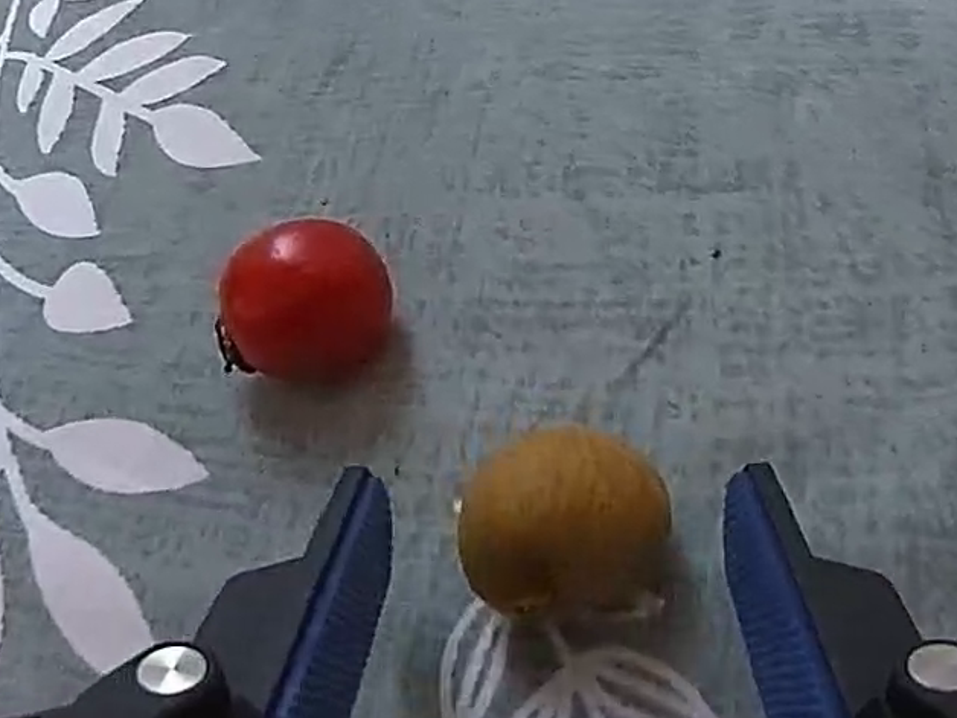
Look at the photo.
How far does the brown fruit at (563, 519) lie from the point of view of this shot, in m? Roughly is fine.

roughly 0.12 m

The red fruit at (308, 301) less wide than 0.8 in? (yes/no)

no

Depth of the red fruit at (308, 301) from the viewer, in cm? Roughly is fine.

roughly 15 cm

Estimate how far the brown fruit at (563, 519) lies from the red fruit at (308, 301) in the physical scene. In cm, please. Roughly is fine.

roughly 6 cm

